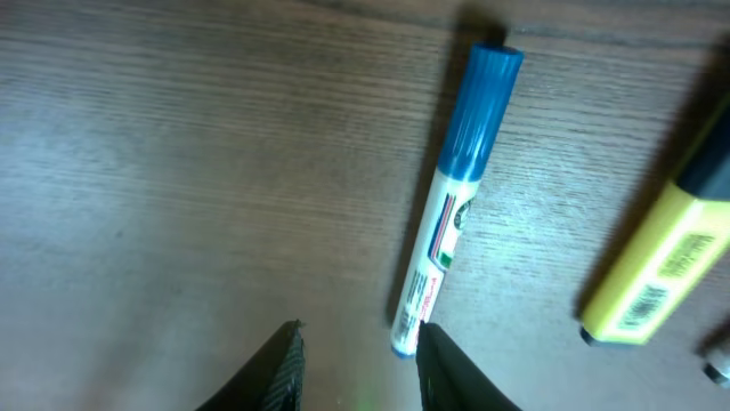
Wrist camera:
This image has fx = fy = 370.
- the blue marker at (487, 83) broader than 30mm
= Nope.
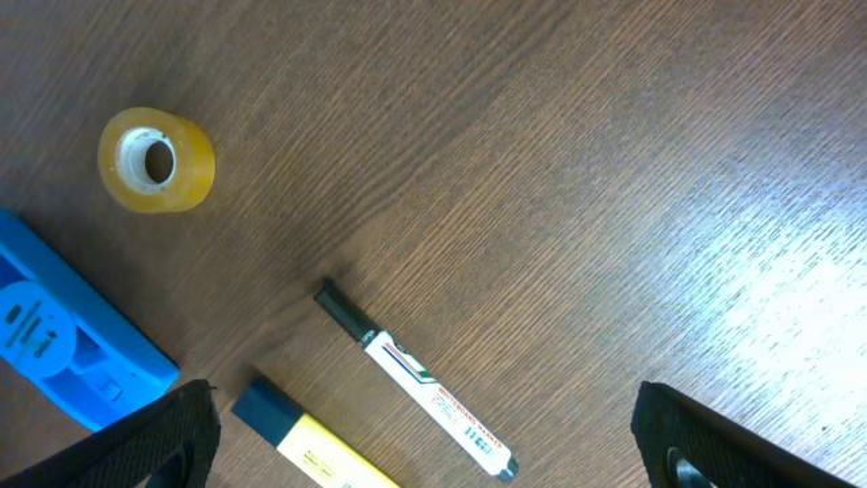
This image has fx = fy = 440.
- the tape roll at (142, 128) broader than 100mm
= Nope.
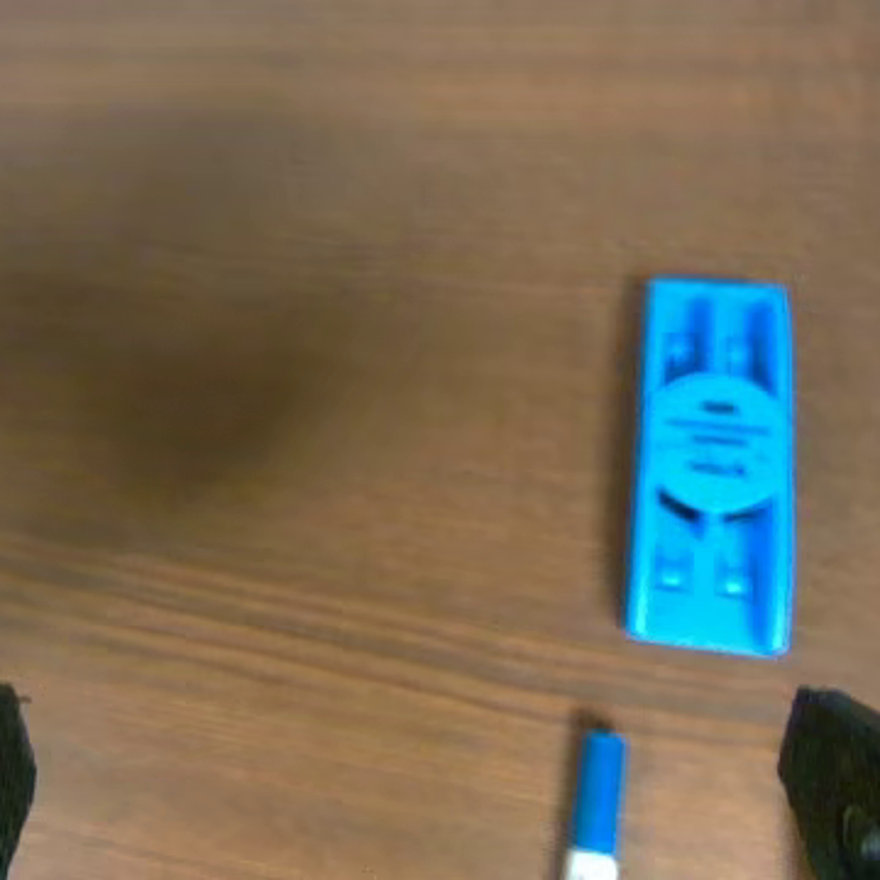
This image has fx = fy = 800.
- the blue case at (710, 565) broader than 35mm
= Yep.
